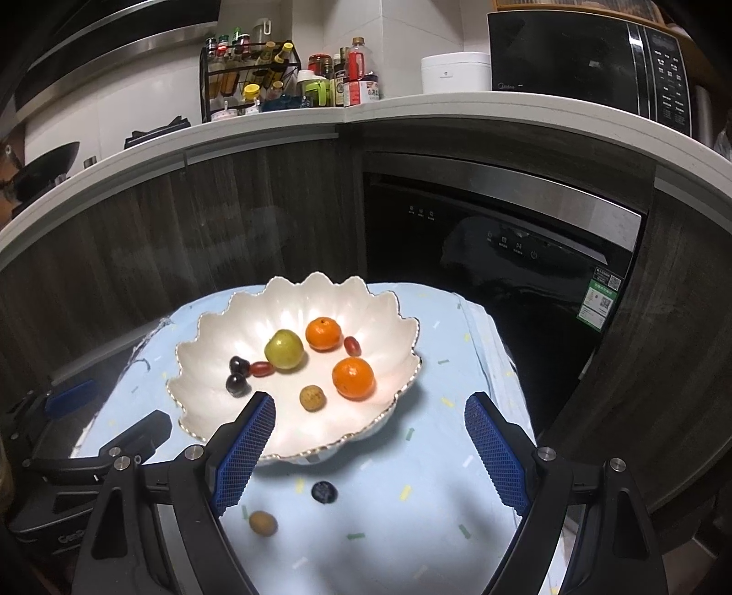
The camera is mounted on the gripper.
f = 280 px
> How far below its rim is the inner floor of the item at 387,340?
~0.061 m.
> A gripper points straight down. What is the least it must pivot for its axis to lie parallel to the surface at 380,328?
~38 deg.
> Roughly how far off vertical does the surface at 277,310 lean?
~42 deg.
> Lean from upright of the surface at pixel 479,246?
~1 deg.
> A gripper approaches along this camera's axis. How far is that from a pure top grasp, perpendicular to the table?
~57 deg.
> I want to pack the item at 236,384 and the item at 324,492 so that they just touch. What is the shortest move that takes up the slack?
~0.142 m.
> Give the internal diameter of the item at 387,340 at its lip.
~0.273 m.
